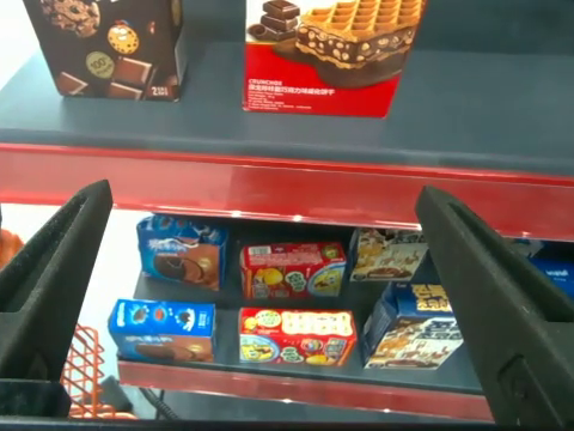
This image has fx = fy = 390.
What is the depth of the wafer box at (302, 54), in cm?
22.2
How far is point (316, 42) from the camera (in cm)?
21.8
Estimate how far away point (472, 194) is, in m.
0.240
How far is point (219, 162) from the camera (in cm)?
24.0
